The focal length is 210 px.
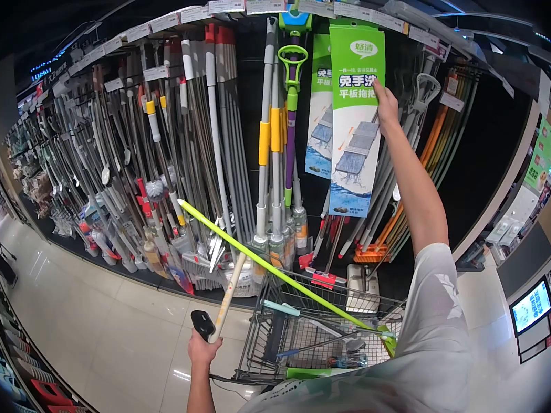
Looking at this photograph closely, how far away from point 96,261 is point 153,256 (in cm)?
123.0

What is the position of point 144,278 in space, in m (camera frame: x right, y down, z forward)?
(-1.162, 0.625, 1.533)

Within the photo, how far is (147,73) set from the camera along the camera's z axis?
0.475 m

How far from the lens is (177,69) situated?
639 millimetres

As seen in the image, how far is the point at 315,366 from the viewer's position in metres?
0.824

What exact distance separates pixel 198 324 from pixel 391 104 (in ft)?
2.611

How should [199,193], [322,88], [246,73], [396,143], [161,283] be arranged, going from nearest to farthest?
[396,143]
[322,88]
[246,73]
[199,193]
[161,283]

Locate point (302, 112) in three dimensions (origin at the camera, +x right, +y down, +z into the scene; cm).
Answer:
(9.6, -33.8, 70.4)

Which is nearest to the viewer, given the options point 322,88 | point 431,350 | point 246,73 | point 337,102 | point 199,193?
point 431,350

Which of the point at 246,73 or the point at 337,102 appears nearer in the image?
the point at 337,102

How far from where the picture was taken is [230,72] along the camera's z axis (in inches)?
26.71

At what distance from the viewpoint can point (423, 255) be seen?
28.0cm

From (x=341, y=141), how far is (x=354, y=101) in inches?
4.49

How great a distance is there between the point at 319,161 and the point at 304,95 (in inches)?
10.43

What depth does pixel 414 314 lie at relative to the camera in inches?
9.70

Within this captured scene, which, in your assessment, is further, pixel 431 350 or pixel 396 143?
pixel 396 143

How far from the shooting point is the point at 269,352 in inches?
27.89

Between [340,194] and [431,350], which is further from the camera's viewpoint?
[340,194]

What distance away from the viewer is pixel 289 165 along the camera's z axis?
82.8 centimetres

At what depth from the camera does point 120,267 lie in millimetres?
1595

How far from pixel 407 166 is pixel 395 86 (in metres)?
0.543

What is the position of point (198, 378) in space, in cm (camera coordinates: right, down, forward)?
(-20.6, 45.3, 39.5)

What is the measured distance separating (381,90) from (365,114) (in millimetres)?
76
